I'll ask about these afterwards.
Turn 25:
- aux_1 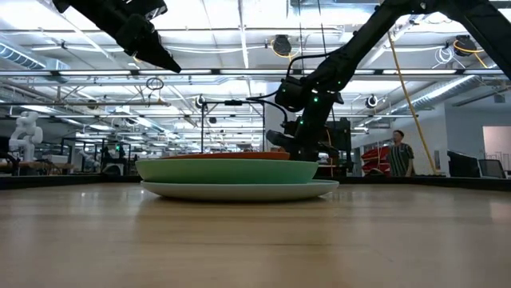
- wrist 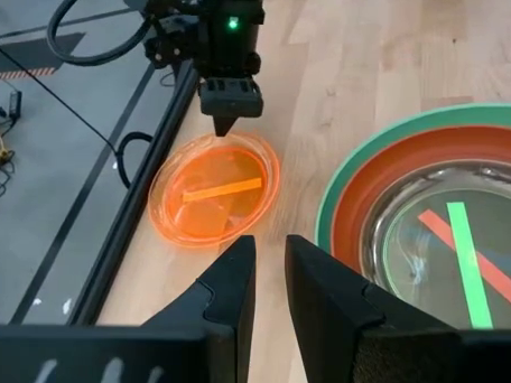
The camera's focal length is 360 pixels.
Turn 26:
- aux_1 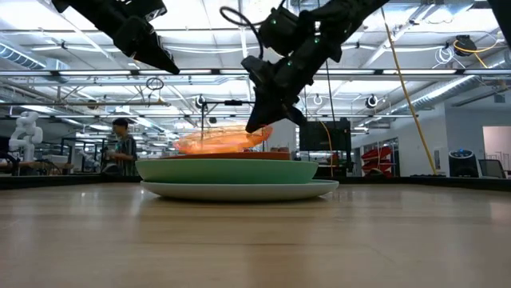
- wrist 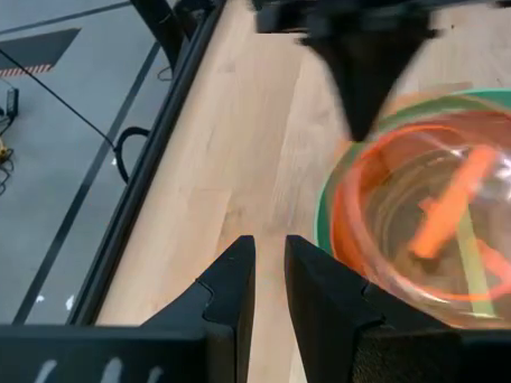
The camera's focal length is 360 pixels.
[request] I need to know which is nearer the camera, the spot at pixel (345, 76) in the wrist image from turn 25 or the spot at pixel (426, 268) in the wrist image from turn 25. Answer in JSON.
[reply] {"estimate": "spot at pixel (426, 268) in the wrist image from turn 25"}
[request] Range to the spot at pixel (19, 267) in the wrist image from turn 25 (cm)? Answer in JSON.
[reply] {"estimate_cm": 165.5}
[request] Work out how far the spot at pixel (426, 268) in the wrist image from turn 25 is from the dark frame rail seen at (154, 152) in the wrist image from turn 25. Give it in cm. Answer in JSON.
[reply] {"estimate_cm": 34.1}
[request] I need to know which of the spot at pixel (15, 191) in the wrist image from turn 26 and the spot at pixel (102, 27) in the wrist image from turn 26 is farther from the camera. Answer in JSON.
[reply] {"estimate": "spot at pixel (102, 27) in the wrist image from turn 26"}
